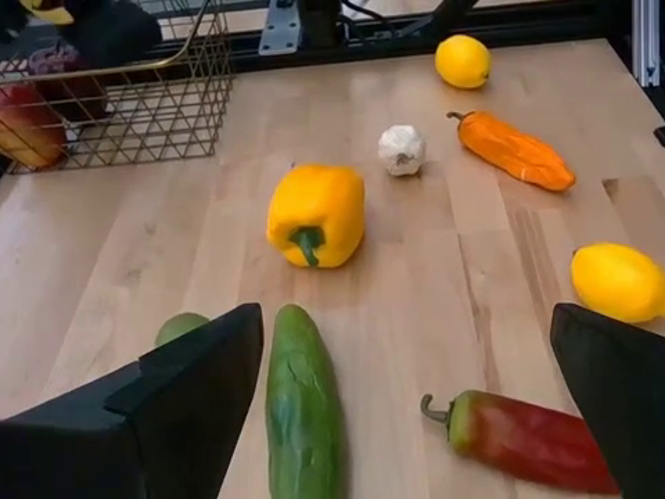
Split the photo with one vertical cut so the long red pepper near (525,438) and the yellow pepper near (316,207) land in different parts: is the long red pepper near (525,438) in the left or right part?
right
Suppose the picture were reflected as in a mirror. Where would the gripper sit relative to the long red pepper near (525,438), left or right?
right
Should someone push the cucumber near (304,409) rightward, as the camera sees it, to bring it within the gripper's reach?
yes
